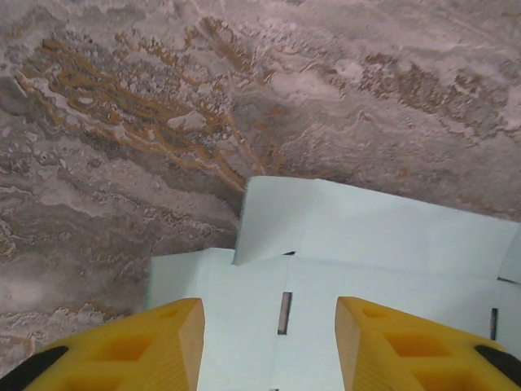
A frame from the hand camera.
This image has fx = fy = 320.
Operator: Fingertips to the card at (391, 244), what's the distance? I need it in centimeters. No need to be exact. Reply in plain English.
Robot: Straight-line range from the fingertips to the card at (391, 244): 11 centimetres.
